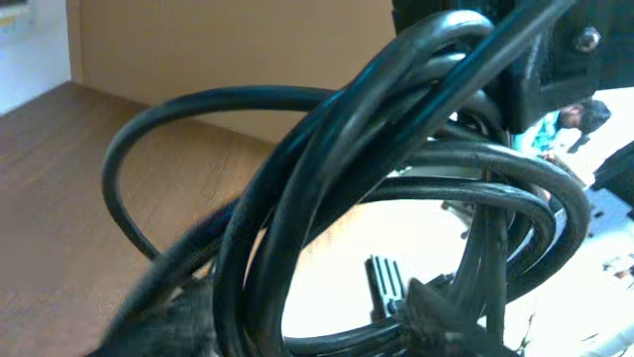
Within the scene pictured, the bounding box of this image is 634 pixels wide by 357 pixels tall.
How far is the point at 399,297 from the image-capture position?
0.573m

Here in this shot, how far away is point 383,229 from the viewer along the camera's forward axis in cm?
76.1

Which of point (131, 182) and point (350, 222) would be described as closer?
point (131, 182)

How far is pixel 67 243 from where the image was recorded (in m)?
0.451

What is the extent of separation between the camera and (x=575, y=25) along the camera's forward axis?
0.357ft

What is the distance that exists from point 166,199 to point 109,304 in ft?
0.706

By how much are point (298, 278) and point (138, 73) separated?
0.638m

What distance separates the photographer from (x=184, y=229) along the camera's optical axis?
1.783 feet

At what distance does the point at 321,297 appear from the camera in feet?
1.770

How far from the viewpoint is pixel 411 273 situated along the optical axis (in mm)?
669

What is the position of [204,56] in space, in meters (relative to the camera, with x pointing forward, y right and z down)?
(0.764, -0.270, -0.293)

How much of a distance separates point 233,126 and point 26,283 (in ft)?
1.849

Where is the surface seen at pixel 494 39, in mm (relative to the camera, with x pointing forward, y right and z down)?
(77, 43, -34)

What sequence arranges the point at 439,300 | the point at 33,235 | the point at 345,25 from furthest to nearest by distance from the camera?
the point at 345,25
the point at 33,235
the point at 439,300

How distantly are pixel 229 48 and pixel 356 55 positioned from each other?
0.984ft

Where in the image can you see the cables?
[327,178]

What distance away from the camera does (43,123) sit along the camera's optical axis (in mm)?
626

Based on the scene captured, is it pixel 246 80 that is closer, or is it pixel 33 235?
pixel 33 235
